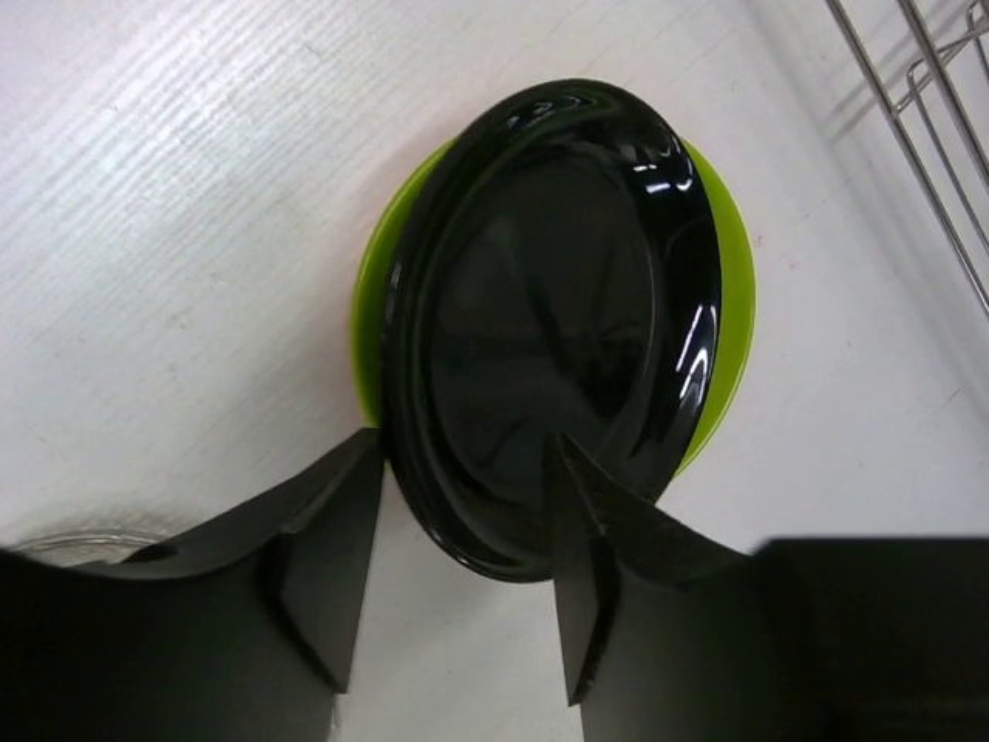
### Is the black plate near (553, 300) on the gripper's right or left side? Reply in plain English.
Compared with the jaws, the black plate near (553, 300) is off to the right.

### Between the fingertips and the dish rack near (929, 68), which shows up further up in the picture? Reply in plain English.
The dish rack near (929, 68) is further up in the picture.

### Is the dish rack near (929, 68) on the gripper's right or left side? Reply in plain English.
Compared with the jaws, the dish rack near (929, 68) is off to the right.

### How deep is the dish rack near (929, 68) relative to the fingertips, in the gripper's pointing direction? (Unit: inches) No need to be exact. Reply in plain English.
Counting only the direction the gripper points, the dish rack near (929, 68) is ahead of the jaw tips by 7 in.

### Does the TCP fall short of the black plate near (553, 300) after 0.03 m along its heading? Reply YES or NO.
YES.

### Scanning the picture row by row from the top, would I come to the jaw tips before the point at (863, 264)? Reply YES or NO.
NO.

